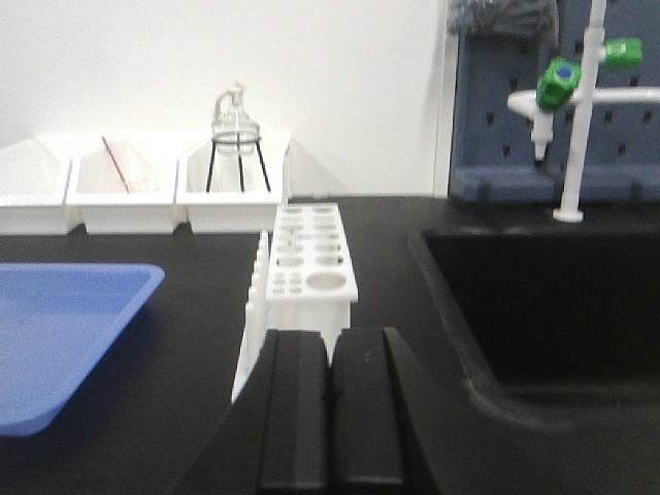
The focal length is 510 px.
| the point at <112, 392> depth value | 17 inches |
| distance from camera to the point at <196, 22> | 35 inches |
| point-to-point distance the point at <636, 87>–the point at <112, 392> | 37 inches |
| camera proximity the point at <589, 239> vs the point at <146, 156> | the point at <589, 239> |
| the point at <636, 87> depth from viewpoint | 35 inches |
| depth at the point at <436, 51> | 35 inches |
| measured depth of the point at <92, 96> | 36 inches |
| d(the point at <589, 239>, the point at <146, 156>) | 30 inches |
